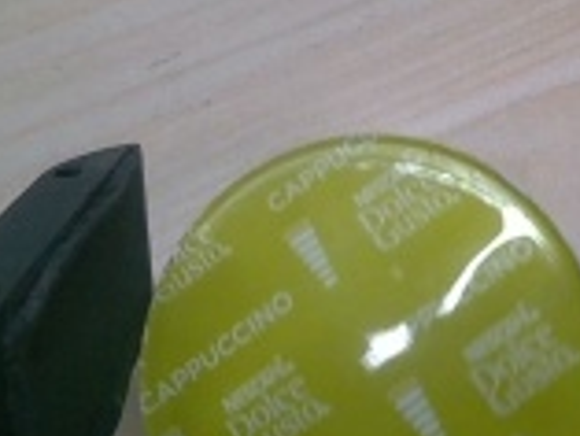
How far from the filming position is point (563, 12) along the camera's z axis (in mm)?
159

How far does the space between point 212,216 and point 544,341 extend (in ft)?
0.130

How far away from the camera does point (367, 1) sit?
152 millimetres

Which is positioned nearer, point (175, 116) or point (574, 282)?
point (574, 282)

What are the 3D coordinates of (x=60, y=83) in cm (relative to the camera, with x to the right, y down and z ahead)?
(-3.8, -2.3, 13.6)

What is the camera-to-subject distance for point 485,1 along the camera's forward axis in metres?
0.157

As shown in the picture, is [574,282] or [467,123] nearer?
[574,282]

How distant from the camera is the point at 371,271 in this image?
9.2 centimetres

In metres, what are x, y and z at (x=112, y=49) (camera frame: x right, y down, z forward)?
(-0.031, -0.030, 0.140)

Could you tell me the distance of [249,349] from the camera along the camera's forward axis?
9.3cm

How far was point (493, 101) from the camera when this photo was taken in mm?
148

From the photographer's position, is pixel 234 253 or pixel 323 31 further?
pixel 323 31

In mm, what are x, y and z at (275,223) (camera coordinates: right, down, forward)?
(-2, 0, 98)

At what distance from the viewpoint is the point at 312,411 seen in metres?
0.089

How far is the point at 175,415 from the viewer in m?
0.088

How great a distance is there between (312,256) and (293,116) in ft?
0.168

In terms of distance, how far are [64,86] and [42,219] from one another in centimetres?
6.4

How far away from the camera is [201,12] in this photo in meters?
0.146

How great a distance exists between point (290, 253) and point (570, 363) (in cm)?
3.4

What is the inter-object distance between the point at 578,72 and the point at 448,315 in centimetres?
8.5
